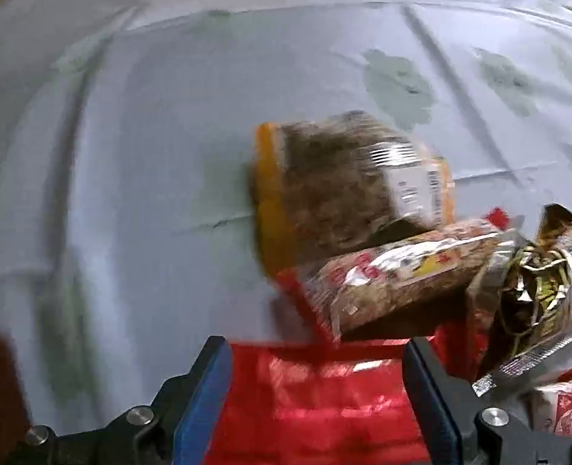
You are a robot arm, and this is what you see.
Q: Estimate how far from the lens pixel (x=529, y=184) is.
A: 182 mm
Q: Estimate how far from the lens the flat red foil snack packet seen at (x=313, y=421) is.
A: 123 mm
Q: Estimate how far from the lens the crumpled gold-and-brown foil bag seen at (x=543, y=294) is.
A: 121 mm
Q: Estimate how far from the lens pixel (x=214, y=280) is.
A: 160 mm
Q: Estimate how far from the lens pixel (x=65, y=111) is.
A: 206 mm
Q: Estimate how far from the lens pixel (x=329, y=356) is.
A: 133 mm
